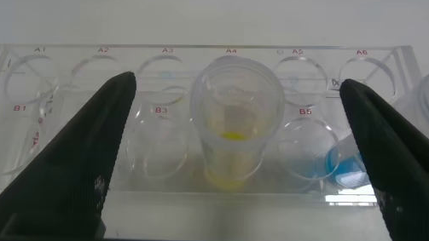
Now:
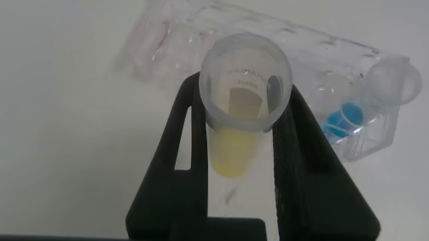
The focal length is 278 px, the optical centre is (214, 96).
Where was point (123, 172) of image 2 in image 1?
out of view
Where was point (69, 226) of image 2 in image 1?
out of view
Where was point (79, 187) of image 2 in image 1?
out of view
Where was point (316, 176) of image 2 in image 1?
on the gripper
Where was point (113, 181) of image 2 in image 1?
out of view
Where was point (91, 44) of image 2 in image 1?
out of view
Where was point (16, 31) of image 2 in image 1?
out of view
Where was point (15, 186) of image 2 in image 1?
out of view
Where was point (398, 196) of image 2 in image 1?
out of view
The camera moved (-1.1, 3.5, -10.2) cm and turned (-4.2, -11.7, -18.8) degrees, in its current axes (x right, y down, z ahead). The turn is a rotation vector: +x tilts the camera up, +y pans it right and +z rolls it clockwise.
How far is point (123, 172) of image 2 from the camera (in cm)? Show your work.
Match in image 1: out of view, so can't triangulate
Depth by eye ≈ 28.5 cm
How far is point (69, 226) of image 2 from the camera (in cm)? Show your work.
Match in image 1: out of view, so can't triangulate
Depth by eye ≈ 26.8 cm
